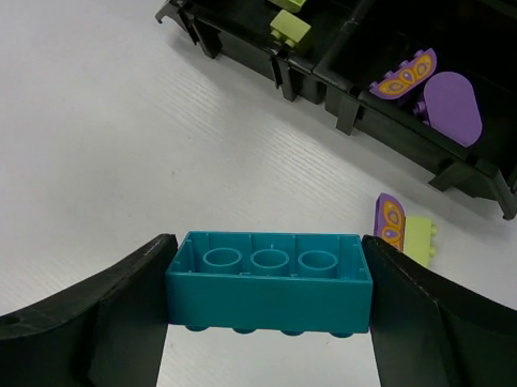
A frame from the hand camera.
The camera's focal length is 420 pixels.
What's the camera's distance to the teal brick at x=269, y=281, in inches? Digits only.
5.0
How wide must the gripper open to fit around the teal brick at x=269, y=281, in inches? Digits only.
1.3
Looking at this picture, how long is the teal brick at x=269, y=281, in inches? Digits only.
2.5
